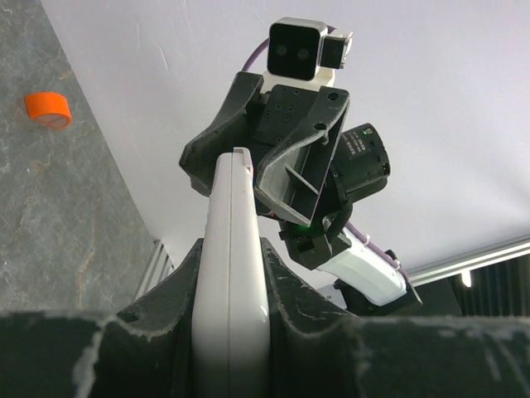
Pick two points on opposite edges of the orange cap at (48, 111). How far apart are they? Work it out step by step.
Physical size ≈ 4.7 cm
Edge pixels: (48, 92), (48, 125)
Apparent size = 125 − 92 = 33 px
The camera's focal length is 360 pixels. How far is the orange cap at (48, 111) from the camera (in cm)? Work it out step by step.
Depth = focal length × physical size ÷ apparent size = 360 × 4.7 ÷ 33 = 51.3 cm
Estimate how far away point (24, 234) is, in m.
0.404
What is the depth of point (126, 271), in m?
0.621
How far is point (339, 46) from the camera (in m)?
0.274
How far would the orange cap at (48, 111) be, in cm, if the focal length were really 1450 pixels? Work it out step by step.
Depth = focal length × physical size ÷ apparent size = 1450 × 4.7 ÷ 33 = 206.5 cm
